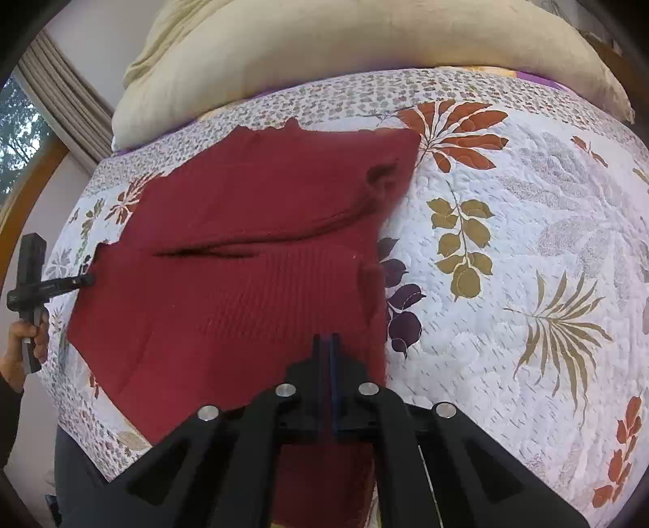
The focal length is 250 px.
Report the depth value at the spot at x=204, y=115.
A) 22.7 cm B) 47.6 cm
B)
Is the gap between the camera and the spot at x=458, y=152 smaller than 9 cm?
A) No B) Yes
A)
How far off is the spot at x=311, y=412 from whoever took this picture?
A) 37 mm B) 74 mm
B)
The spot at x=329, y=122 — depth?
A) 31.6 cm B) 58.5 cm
A)
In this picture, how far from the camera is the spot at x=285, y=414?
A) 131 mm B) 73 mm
B)
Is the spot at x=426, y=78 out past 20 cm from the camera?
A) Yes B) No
A)
